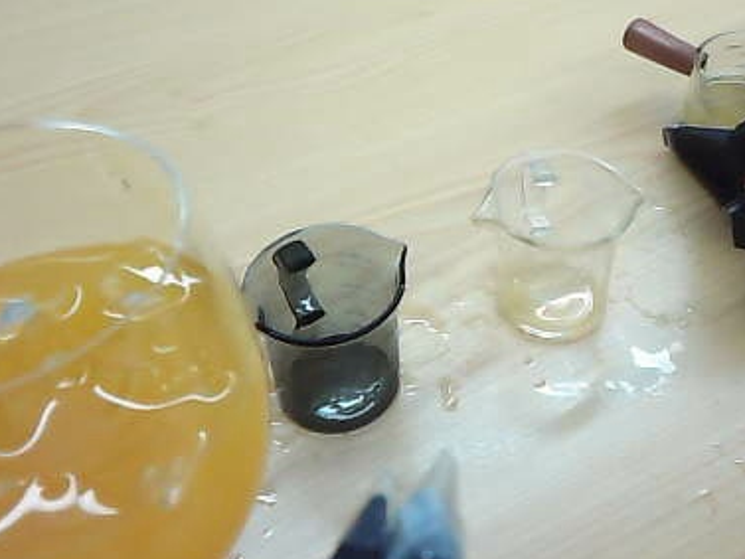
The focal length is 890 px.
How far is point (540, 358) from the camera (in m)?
0.377
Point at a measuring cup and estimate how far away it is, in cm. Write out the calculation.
Position in the image: (556, 210)
Endpoints: (517, 326), (577, 152)
Size in the image = sqrt((577 - 517)^2 + (326 - 152)^2) = 184 px
Physical size: about 8.3 cm
Depth = focal length * physical size / size in the image = 890 * 8.3 / 184 = 40.1 cm
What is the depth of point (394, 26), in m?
0.570
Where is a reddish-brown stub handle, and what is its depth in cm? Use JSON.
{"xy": [649, 38], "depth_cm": 49.0}
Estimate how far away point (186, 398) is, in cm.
17.0
